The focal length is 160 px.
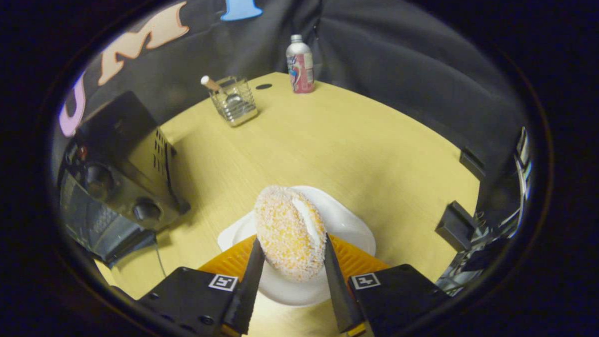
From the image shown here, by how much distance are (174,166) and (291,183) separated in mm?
233

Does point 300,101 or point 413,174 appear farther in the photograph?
point 300,101

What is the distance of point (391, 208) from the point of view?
0.177 m

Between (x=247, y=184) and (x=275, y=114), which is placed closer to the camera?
(x=247, y=184)

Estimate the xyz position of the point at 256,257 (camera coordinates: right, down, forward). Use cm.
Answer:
(-3.0, 7.1, 9.6)

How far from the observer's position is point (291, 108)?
0.349 meters

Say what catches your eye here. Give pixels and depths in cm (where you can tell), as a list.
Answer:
- food (290,230): 10.7 cm
- toaster oven (121,182)
- wooden table (321,137): 27.4 cm
- bottle (300,64): 31.6 cm
- wire basket (234,103)
- white plate (351,227): 15.0 cm

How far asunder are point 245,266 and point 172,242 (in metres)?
0.163

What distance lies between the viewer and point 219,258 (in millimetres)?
86

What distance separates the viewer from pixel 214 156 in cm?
25.7

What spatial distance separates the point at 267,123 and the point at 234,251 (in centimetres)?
27.5

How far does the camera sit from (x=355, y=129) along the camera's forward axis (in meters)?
0.286

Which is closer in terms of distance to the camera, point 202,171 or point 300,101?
point 202,171

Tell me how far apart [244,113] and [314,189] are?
0.790 ft

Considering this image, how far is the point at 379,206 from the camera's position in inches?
7.11

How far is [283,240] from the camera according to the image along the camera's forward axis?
0.105 meters

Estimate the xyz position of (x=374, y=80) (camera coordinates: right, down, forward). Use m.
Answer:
(0.341, -0.463, 0.586)

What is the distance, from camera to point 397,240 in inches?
5.81
